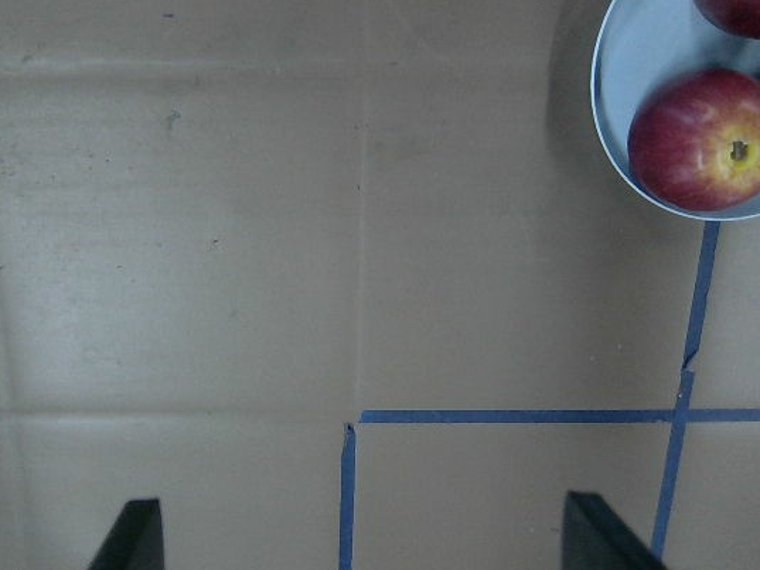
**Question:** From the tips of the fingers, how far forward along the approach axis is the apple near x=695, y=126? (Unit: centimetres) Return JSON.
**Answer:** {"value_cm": 20}

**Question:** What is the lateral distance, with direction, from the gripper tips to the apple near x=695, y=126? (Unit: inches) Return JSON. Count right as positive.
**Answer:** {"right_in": 8}

